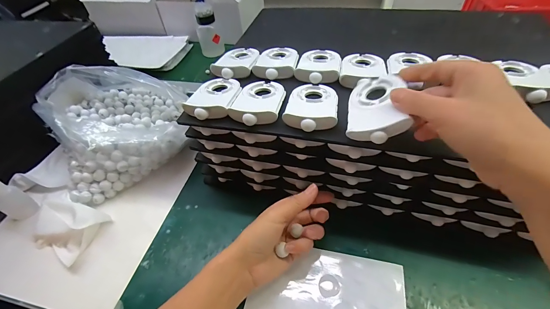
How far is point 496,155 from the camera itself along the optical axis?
0.578 ft

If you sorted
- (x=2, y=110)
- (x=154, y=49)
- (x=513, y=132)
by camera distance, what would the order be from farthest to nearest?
1. (x=154, y=49)
2. (x=2, y=110)
3. (x=513, y=132)

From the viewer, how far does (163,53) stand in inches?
27.48

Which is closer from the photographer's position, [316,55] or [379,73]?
[379,73]

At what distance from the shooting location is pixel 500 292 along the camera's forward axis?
29.7cm

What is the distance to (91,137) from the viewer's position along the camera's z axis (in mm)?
388

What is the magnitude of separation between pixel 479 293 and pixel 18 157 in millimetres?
690

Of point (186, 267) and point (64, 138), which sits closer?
point (186, 267)

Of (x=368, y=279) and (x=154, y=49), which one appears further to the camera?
(x=154, y=49)

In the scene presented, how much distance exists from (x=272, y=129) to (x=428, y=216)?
0.764 ft

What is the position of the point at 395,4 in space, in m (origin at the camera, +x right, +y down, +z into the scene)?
(0.521, -0.650, 1.169)

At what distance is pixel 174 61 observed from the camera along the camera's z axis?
0.705m

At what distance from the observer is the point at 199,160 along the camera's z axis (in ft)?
1.295

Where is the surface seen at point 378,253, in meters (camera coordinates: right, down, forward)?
(0.129, 0.123, 0.336)

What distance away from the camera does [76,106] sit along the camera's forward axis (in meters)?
0.483

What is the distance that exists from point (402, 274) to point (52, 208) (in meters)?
0.463

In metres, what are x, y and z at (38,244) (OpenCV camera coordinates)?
(-0.321, 0.122, 0.366)

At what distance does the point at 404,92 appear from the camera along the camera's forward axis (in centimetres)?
23.7

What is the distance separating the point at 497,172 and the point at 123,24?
1.150 metres

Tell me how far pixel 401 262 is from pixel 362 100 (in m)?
0.202

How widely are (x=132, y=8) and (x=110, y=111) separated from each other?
0.649m

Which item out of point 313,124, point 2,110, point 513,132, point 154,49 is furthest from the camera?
point 154,49

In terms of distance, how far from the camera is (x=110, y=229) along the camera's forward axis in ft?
1.237
